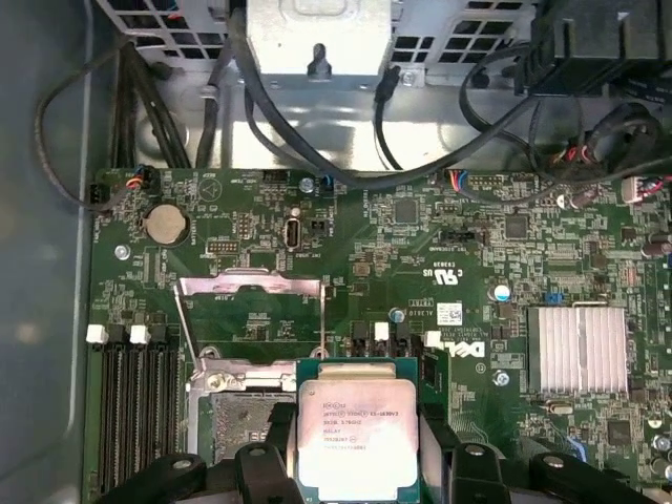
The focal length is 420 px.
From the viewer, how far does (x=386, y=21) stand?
0.139 metres

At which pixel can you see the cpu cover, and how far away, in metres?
(250,279), 0.214 metres

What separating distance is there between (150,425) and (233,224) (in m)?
0.109

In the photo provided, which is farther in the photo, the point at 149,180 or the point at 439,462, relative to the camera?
the point at 149,180

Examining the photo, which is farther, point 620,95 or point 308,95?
point 308,95

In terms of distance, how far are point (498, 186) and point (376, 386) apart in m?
0.129

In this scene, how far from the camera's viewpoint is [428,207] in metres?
0.218

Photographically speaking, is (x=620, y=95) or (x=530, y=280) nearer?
(x=620, y=95)

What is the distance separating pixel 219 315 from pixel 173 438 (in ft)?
0.213

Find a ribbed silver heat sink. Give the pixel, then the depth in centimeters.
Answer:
(576, 350), 20.4 centimeters

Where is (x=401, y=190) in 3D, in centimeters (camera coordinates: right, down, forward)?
(3.6, -3.5, 21.9)

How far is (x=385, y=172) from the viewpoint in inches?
8.61

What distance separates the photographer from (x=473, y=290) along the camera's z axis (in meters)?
0.215

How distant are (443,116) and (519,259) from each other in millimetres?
90

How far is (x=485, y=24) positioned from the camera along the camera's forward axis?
0.195 meters

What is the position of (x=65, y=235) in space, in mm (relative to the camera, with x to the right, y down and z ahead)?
(-127, -10, 196)

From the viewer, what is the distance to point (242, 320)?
0.212m

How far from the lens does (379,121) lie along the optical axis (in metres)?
0.225

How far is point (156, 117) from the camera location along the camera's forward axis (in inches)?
8.91
